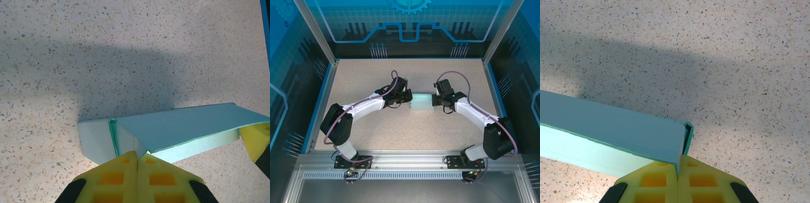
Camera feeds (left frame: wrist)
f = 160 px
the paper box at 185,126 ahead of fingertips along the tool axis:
3.7 centimeters
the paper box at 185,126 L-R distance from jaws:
right: 3.7 centimeters
